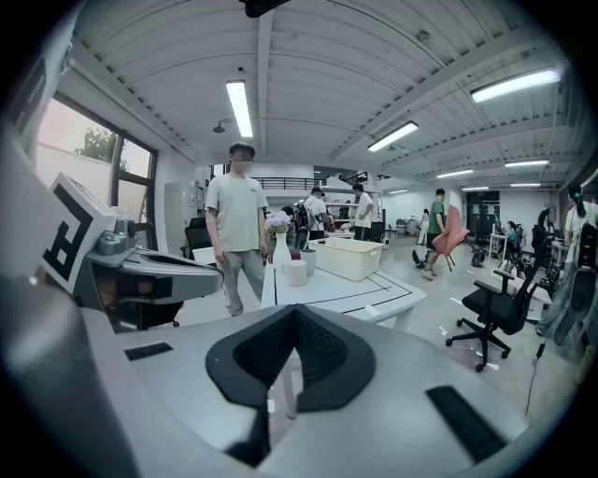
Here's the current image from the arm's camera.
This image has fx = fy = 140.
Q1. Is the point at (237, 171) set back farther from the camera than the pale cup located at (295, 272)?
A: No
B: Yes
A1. B

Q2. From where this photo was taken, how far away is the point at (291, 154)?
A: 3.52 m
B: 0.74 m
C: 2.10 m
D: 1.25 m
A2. A

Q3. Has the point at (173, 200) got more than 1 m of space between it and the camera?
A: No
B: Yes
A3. B

